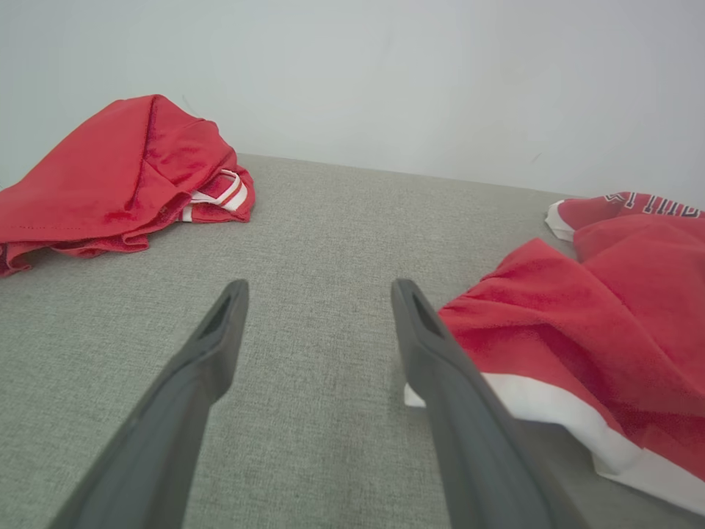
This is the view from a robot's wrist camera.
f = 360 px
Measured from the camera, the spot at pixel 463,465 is 6.4 cm away.
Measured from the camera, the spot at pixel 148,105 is 30.4 cm away.
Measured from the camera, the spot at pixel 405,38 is 53.8 cm away.
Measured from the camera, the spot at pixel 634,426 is 17.6 cm away.
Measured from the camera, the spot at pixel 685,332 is 17.0 cm away.
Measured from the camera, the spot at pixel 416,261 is 28.1 cm away.
